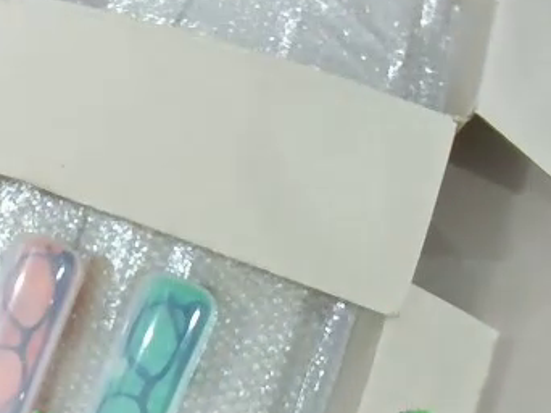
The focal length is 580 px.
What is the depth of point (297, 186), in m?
0.349
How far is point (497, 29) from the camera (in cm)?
32.9
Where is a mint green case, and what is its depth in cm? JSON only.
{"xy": [145, 376], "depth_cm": 39.8}
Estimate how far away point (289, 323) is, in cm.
42.2
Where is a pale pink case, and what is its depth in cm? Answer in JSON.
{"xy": [23, 333], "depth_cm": 43.8}
